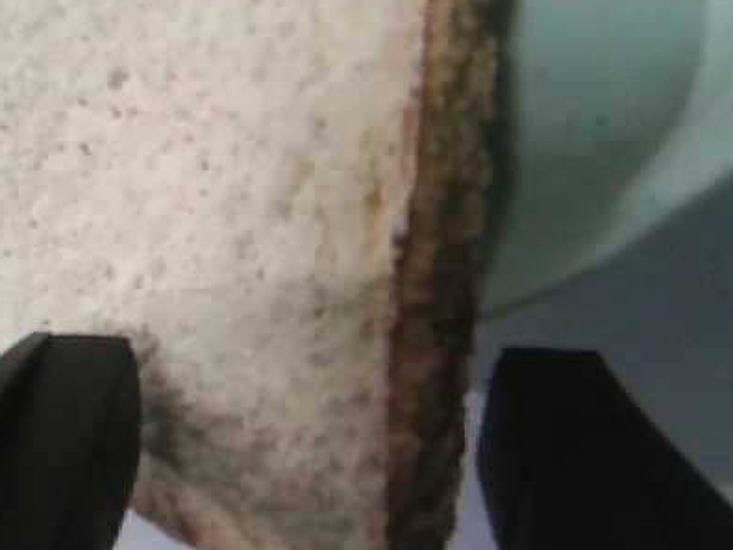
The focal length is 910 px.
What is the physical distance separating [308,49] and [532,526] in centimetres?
5.8

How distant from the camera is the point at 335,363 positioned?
0.110m

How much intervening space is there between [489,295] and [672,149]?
3.0 cm

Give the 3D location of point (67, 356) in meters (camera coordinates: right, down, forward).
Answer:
(-0.036, 0.010, 0.109)

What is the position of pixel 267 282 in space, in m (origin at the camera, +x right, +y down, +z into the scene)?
(-0.012, 0.001, 0.112)

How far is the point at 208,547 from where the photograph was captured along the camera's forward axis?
0.407ft

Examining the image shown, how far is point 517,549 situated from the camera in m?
0.102

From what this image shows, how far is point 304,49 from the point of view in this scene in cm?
10.6

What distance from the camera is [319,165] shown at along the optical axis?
0.107 metres

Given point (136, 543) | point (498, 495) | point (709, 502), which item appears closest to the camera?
point (709, 502)

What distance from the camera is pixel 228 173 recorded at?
0.114m

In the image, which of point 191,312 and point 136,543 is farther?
point 136,543

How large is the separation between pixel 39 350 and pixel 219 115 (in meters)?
0.036

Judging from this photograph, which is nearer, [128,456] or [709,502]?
[709,502]

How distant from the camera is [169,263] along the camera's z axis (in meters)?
0.121

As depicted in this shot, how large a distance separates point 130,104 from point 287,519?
0.059 meters

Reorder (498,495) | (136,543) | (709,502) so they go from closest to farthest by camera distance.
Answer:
(709,502) < (498,495) < (136,543)

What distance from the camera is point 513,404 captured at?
10.5 cm

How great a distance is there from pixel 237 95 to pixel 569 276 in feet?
0.153

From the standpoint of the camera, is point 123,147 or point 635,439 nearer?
point 635,439

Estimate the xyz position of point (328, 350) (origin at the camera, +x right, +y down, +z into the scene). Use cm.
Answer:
(-0.5, 0.9, 11.0)

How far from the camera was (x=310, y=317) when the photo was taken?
0.363 feet
